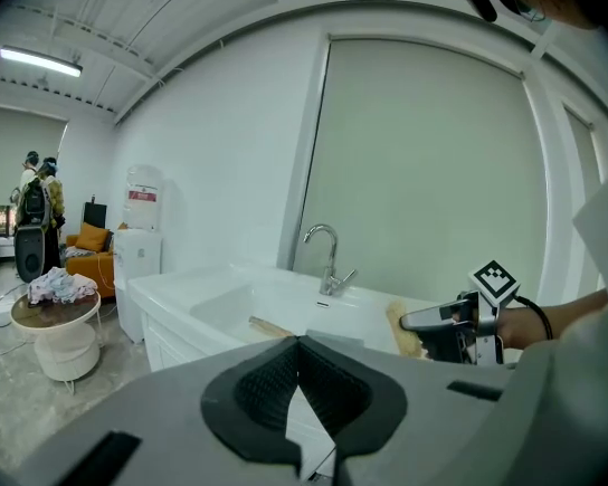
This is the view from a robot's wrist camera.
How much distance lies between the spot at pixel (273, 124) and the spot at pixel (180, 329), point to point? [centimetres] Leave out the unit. 95.9
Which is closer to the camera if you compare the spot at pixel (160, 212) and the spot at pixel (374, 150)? spot at pixel (374, 150)
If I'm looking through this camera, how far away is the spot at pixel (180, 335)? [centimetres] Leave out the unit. 27.1
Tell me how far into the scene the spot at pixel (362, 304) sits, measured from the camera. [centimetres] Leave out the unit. 58.1
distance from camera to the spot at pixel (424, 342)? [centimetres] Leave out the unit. 20.5
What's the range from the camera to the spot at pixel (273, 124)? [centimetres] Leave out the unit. 78.7
